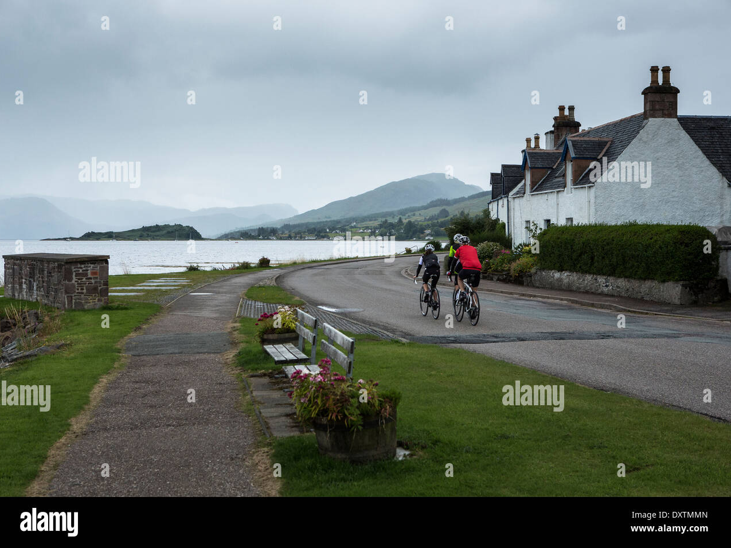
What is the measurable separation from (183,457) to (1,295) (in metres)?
24.9

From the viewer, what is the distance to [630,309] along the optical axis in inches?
764

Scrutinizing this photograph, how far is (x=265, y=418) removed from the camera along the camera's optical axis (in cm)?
763

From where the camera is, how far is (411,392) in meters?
8.60

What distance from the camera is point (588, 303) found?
21.3 m

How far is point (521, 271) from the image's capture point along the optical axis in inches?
1141

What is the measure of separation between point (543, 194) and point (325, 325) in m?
29.9

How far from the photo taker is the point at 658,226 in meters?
21.4

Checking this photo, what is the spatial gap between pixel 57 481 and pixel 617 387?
7.36 meters

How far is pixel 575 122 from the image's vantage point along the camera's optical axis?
44066 mm

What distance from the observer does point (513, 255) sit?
31564 millimetres

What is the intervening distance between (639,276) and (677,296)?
5.93 ft

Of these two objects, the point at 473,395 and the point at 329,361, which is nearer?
the point at 329,361

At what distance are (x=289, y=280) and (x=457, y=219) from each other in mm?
18710

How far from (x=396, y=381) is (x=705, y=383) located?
4.63 meters

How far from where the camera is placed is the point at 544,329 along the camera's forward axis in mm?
15362

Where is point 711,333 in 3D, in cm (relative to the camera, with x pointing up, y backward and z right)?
(-141, -1467, 811)

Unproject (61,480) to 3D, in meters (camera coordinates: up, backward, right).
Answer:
(-1.94, -5.86, -2.86)

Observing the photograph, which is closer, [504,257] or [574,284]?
[574,284]

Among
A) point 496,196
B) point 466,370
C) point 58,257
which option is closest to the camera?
point 466,370

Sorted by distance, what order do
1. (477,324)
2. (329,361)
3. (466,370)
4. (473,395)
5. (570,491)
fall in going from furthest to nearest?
1. (477,324)
2. (466,370)
3. (473,395)
4. (329,361)
5. (570,491)

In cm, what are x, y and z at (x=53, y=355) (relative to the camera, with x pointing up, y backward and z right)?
(-164, -1249, -625)
